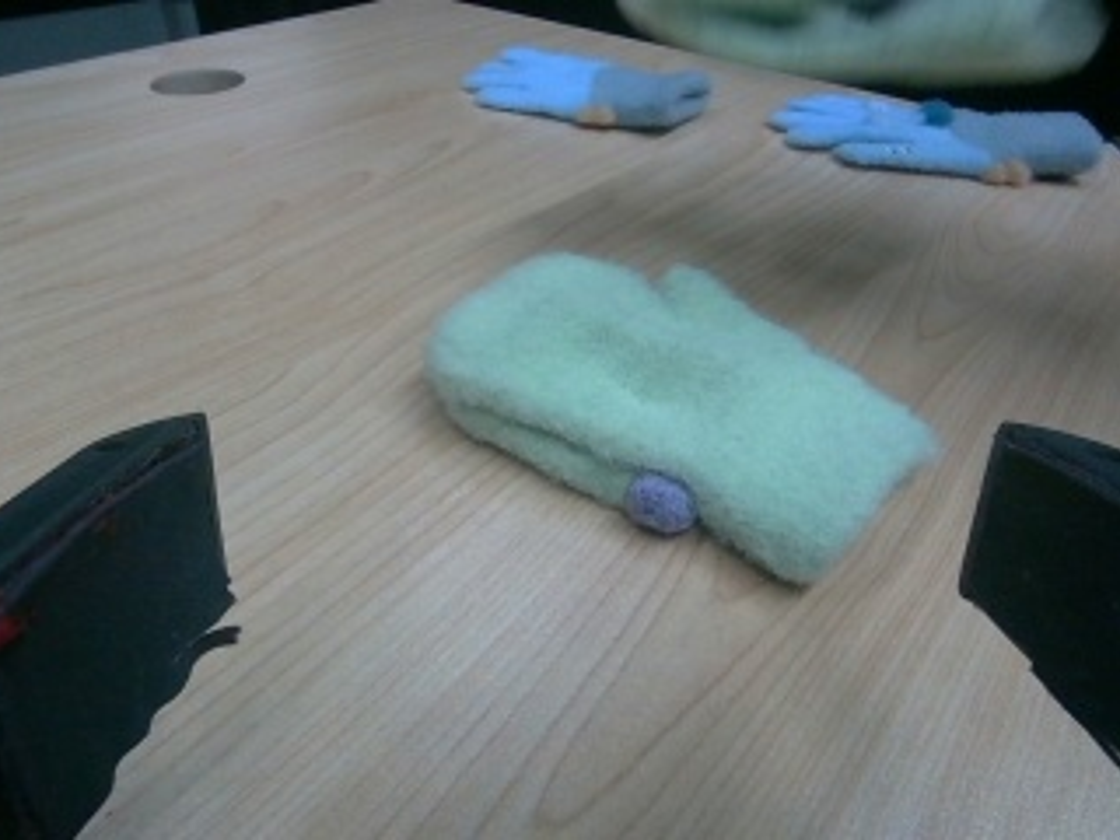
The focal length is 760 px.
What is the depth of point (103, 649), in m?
0.068
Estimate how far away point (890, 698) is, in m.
0.139
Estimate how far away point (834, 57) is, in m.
0.190
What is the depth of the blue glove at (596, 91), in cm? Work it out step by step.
Physical span ≈ 12.5 cm
Edges: (471, 74), (704, 107)
Span in pixels = sqrt((704 - 471)^2 + (107 - 74)^2) = 235 px
Distance from the camera = focal length * physical span / span in pixels = 760 * 12.5 / 235 = 40.4 cm
